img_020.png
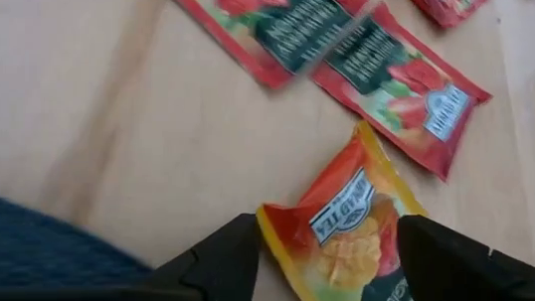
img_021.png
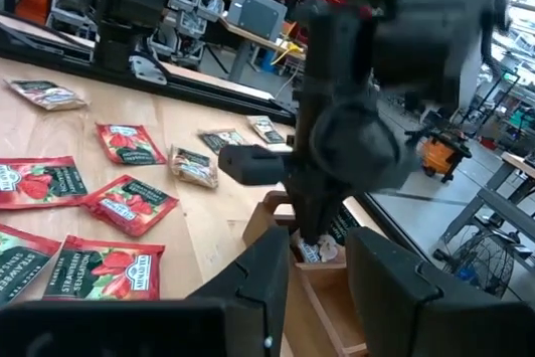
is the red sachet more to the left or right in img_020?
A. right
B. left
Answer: A.
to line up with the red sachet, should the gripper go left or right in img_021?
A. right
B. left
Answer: B.
